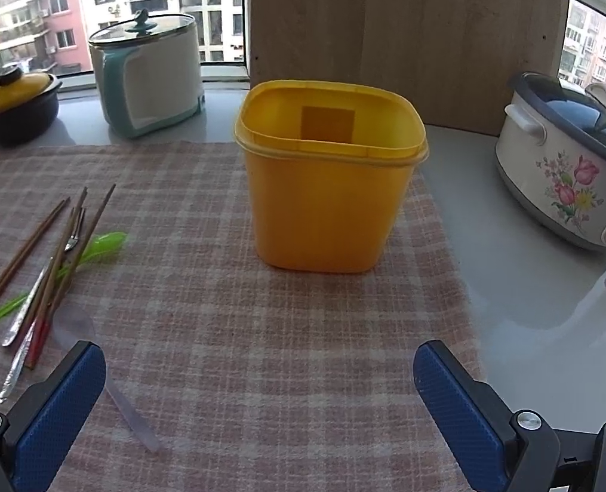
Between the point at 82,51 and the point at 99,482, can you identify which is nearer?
the point at 99,482

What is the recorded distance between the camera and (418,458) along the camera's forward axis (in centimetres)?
22.6

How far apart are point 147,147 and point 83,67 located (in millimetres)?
381

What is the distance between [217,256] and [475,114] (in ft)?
1.646

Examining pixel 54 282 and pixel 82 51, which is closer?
pixel 54 282

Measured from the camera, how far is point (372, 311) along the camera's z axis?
0.315 m

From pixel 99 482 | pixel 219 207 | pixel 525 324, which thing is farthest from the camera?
pixel 219 207

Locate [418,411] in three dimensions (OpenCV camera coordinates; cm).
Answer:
(9.1, 12.5, 25.2)

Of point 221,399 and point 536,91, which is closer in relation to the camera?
point 221,399

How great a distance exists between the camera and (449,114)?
1.851ft

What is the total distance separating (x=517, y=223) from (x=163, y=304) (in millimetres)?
427

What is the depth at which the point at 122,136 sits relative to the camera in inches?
17.94

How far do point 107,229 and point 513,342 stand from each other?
0.430 metres

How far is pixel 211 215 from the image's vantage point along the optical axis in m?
0.381

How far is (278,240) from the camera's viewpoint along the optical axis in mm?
309

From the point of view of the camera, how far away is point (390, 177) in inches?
9.74

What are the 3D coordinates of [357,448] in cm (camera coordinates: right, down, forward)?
(4.2, 14.3, 23.1)

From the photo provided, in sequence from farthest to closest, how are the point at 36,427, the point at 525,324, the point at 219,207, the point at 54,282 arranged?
the point at 219,207, the point at 525,324, the point at 54,282, the point at 36,427

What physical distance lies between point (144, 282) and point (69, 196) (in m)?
0.186

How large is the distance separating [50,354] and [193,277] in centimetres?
15.1

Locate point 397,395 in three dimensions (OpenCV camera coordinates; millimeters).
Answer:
(75, 115, 261)

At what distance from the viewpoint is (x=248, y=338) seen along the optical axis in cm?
28.8

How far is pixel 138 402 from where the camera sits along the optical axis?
23.8cm
